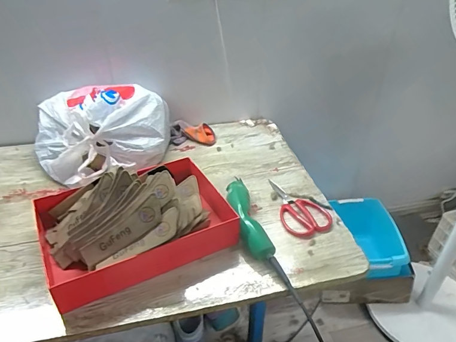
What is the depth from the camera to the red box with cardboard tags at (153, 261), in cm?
67.7
